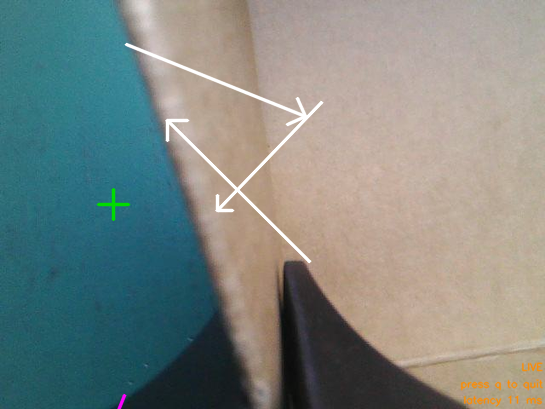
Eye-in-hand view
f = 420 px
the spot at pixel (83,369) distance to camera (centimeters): 25
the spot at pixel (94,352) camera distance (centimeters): 25
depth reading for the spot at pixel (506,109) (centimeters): 25
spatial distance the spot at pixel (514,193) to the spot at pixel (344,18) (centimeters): 14
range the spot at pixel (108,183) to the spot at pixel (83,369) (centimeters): 11
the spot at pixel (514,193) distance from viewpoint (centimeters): 24
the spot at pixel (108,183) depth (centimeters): 25
